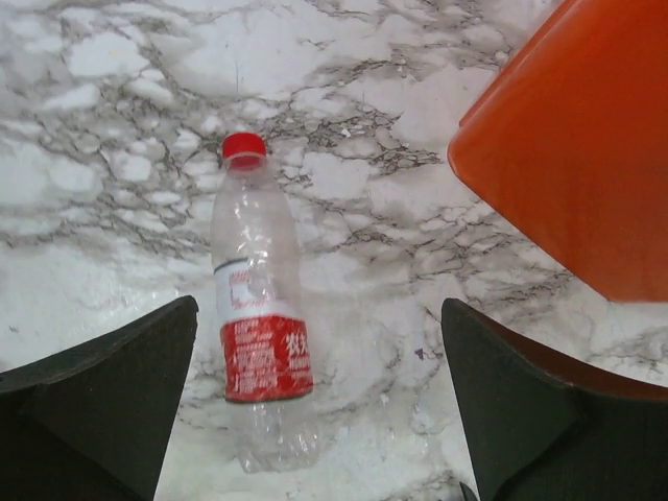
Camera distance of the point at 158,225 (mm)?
Its depth is about 309 mm.
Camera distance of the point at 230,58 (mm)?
Its depth is about 346 mm.
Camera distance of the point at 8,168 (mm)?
Its depth is about 295 mm.
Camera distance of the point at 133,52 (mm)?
Its depth is about 330 mm.
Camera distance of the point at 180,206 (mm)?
Its depth is about 315 mm.
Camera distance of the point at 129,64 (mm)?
Its depth is about 327 mm.
